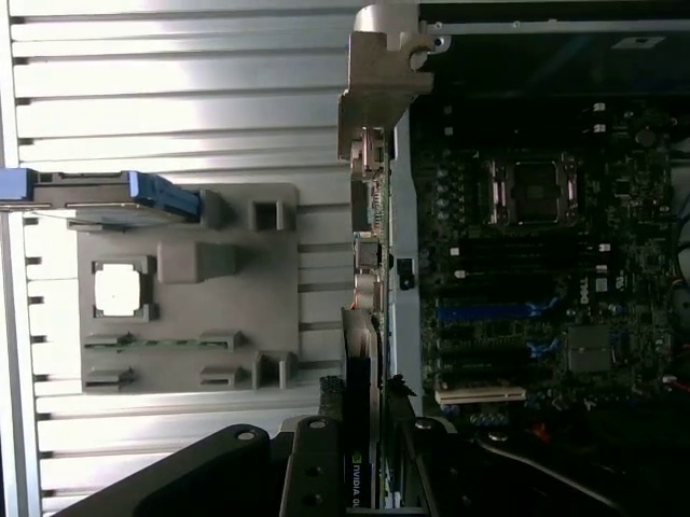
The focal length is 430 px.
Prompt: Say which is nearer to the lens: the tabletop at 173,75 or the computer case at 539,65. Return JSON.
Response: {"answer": "computer case"}

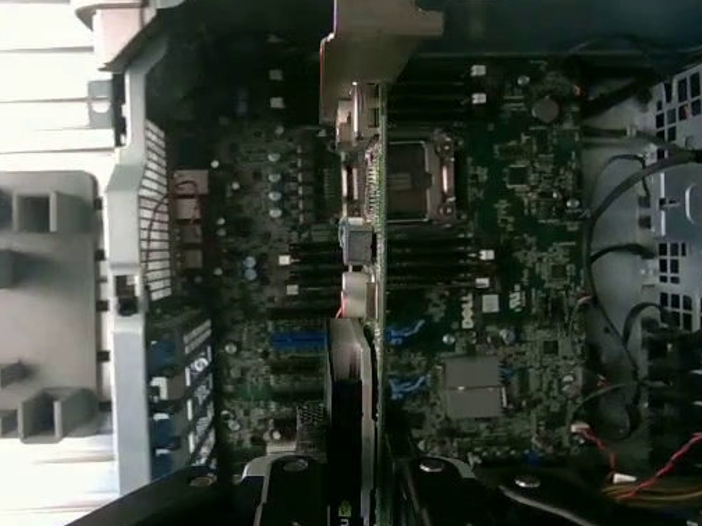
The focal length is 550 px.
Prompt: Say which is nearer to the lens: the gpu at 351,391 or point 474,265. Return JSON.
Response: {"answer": "gpu at 351,391"}

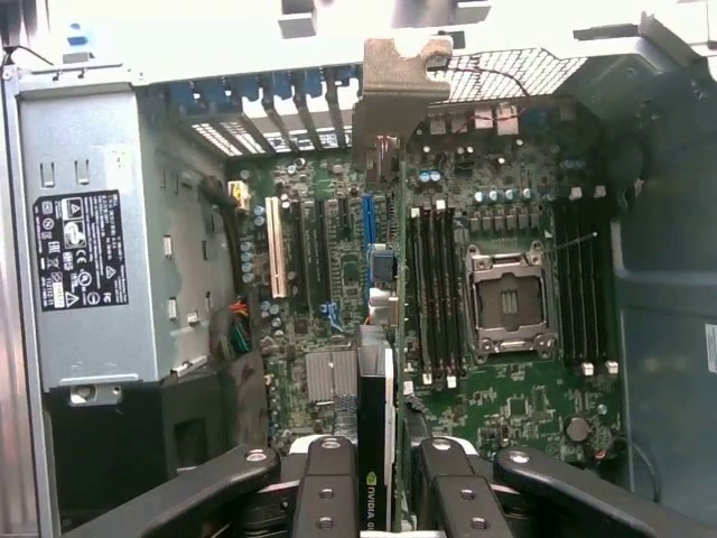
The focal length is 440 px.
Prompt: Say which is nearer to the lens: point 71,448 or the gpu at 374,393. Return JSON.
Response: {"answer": "gpu at 374,393"}

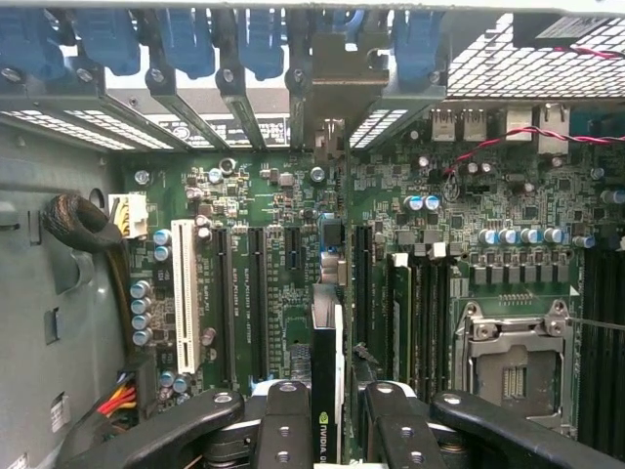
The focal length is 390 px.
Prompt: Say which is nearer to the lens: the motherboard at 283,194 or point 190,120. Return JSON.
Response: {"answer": "point 190,120"}

